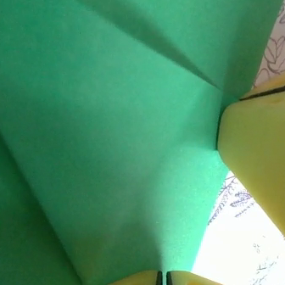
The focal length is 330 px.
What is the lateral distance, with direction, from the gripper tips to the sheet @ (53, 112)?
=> left: 19 millimeters
